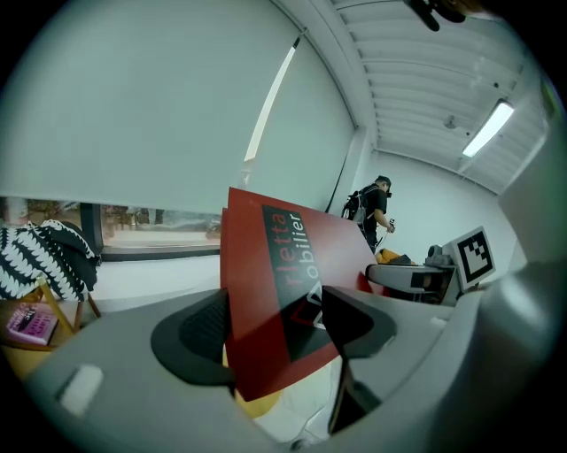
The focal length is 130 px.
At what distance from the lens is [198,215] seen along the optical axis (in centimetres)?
82.4

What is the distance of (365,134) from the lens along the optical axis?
181.6 cm

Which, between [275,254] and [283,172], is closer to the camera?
[275,254]

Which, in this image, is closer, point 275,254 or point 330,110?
point 275,254

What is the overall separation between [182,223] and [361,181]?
9.709ft

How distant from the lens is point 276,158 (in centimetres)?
96.3

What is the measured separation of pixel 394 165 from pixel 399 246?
1789 mm

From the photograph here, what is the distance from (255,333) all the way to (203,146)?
788mm

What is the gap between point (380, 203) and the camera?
1.40 metres

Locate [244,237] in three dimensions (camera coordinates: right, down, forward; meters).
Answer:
(-0.029, 0.011, 0.104)

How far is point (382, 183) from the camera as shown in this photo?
4.972 ft

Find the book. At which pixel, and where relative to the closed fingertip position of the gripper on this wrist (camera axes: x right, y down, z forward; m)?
(283, 284), offset (-0.005, -0.008, -0.015)

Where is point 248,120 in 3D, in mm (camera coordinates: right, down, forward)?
(-192, -628, 686)

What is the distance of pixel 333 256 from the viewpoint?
127mm

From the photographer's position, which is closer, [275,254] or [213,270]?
[275,254]

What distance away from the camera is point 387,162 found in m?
2.38

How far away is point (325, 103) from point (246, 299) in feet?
5.86

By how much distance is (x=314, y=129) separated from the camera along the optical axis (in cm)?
115.9
